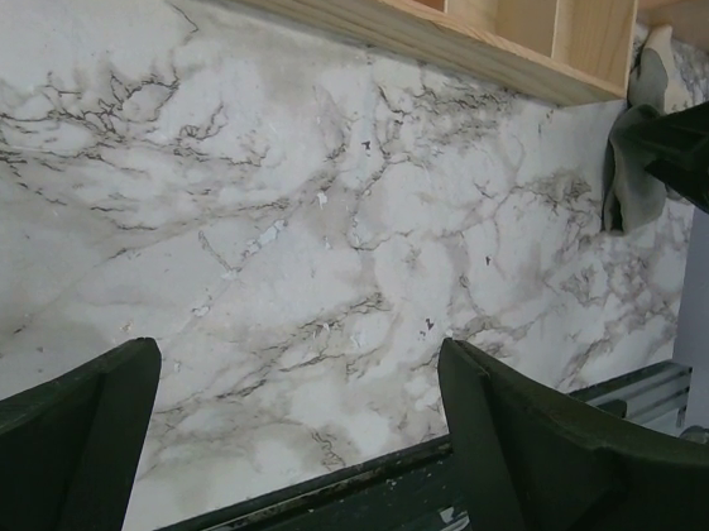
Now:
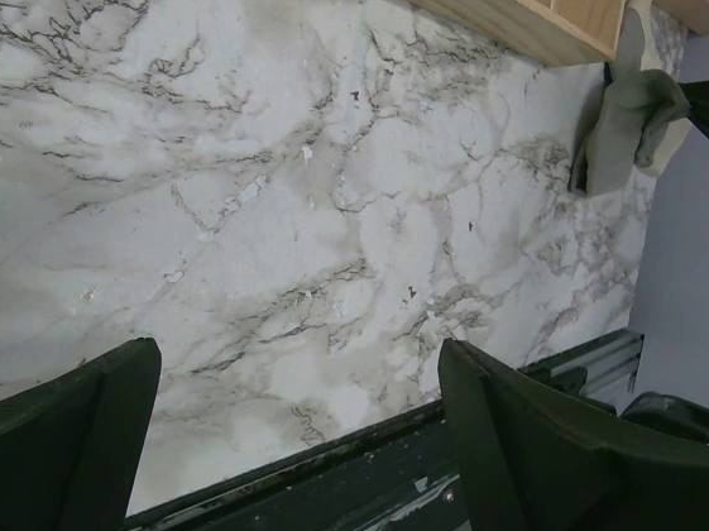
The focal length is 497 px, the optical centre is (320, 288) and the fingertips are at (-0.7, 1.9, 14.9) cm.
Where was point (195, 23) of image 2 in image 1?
[219, 93]
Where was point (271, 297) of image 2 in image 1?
[290, 329]
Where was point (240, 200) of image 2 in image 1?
[260, 242]
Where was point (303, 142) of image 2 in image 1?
[318, 189]
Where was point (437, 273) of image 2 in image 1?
[455, 306]
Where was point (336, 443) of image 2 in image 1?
[359, 469]
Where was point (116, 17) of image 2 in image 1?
[152, 93]
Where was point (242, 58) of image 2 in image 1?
[260, 120]
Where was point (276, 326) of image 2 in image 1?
[295, 356]
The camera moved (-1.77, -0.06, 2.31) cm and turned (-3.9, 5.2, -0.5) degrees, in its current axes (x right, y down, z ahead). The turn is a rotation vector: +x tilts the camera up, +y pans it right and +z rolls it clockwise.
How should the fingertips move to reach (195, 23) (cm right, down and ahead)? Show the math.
Same point in image 1: (219, 93)
Lens distortion: small
With the camera's turn undone = (219, 93) rotated by (3.9, -5.2, 0.5) degrees = (169, 47)
Disparity in x = 169 - 195 = -26 px
Pixels from centre = 169 - 320 = -151 px
Depth = (focal length × move right - pixels from centre × move ahead) / disparity = (497 × (-1.77) - (-151) × 2.31) / (-26) = (-879.69 - (-348.81)) / (-26) = -530.88 / (-26) = 20.4 cm
Right of the camera = (x - centre x) × depth / focal length = (195 - 320) × 20.4 / 497 = -5.1 cm
Down from the camera = (y - centre y) × depth / focal length = (23 - 288) × 20.4 / 497 = -10.9 cm
From the fingertips = (right, down, depth) - fingertips = (-5.1, -10.9, 20.4) - (-0.7, 1.9, 14.9) = (-4.4, -12.8, 5.5) cm
Is that point where the fingertips would close? no
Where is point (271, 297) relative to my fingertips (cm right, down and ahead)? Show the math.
Same point in image 1: (290, 329)
Lens distortion: small
With the camera's turn undone = (290, 329) rotated by (3.9, -5.2, 0.5) degrees = (244, 295)
Disparity in x = 244 - 271 = -27 px
Pixels from centre = 244 - 320 = -76 px
Depth = (focal length × move right - pixels from centre × move ahead) / disparity = (497 × (-1.77) - (-76) × 2.31) / (-27) = (-879.69 - (-175.56)) / (-27) = -704.13 / (-27) = 26.1 cm
Right of the camera = (x - centre x) × depth / focal length = (271 - 320) × 26.1 / 497 = -2.6 cm
Down from the camera = (y - centre y) × depth / focal length = (297 - 288) × 26.1 / 497 = 0.5 cm
From the fingertips = (right, down, depth) - fingertips = (-2.6, 0.5, 26.1) - (-0.7, 1.9, 14.9) = (-1.9, -1.4, 11.2) cm
Is that point where the fingertips would close? no
